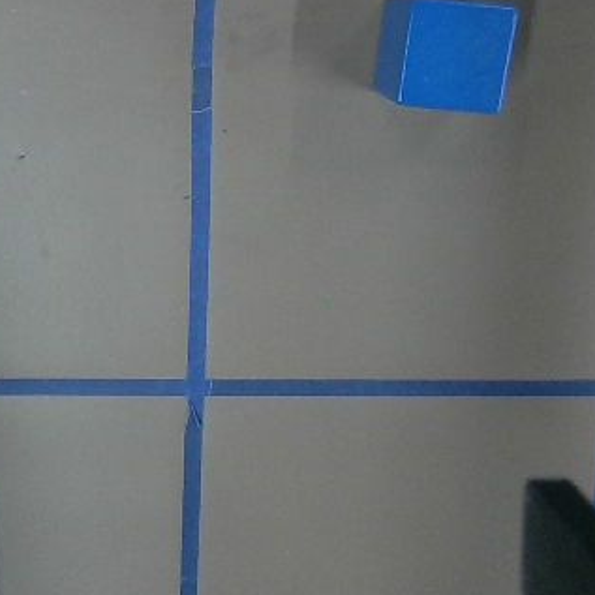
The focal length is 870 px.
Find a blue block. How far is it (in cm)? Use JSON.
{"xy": [443, 47], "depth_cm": 39.7}
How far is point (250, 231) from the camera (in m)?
0.468
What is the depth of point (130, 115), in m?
0.452
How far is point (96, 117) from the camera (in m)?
0.451
